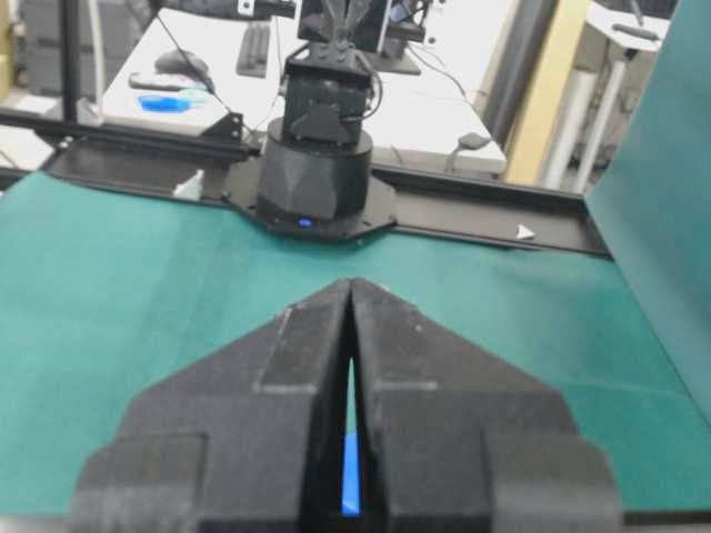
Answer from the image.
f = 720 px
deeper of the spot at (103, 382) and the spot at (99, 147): the spot at (99, 147)
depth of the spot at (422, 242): 29.5in
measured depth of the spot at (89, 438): 17.5in
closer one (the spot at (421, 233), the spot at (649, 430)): the spot at (649, 430)
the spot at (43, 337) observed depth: 20.6in
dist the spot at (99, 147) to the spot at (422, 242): 15.1in
